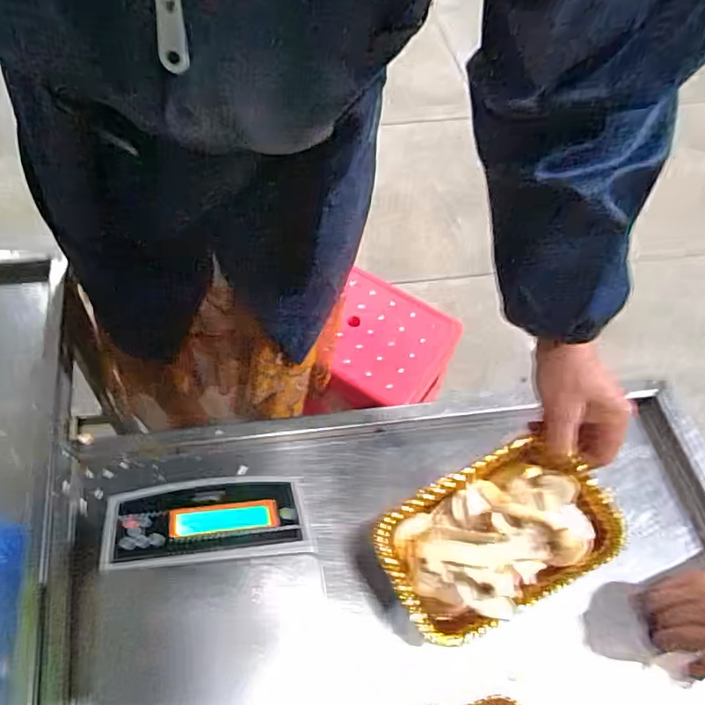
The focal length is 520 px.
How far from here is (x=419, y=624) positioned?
42.0 cm

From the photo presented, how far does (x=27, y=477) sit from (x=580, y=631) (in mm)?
559

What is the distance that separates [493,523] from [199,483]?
0.898 feet

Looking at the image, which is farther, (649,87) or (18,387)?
(18,387)

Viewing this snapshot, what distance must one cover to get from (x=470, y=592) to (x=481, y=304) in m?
0.997

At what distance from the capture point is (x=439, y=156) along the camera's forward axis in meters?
1.441

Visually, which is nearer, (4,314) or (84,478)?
(84,478)

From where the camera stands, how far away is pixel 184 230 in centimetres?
51.3

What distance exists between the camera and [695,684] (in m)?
0.489

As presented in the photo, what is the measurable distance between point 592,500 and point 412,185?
111.6cm

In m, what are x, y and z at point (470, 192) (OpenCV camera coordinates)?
(0.270, -0.371, 1.430)

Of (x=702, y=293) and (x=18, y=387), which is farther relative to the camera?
(x=702, y=293)

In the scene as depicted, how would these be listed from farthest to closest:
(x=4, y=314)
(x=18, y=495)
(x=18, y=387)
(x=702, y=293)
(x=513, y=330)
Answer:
(x=702, y=293)
(x=513, y=330)
(x=4, y=314)
(x=18, y=387)
(x=18, y=495)

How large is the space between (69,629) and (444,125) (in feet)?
4.497

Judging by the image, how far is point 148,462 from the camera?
0.525 meters

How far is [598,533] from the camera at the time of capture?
0.461 metres

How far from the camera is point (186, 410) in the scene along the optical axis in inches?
30.44

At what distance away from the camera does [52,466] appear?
486 mm

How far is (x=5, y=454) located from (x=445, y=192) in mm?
1204

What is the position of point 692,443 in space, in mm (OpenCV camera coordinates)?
(359, 108, 629)

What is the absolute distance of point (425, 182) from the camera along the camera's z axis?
144.5 centimetres

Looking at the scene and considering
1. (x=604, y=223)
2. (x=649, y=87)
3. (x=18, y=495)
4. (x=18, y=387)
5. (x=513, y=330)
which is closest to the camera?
(x=649, y=87)

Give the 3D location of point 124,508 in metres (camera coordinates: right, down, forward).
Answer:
(-0.218, 0.150, 0.455)
